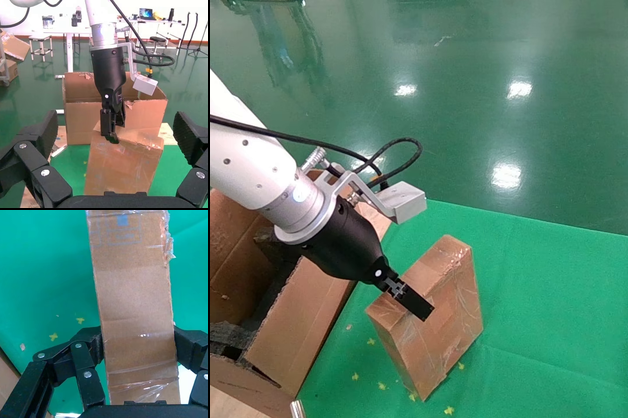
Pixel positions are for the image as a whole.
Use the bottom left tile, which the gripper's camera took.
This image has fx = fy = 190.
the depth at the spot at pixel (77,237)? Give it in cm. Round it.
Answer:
33 cm
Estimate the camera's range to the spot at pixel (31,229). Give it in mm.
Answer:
321 mm
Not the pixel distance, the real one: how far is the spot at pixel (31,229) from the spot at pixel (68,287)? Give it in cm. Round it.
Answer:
11 cm
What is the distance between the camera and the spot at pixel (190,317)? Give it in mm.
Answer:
397 mm
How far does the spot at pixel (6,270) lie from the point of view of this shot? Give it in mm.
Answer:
330 mm
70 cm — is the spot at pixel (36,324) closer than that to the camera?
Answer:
yes
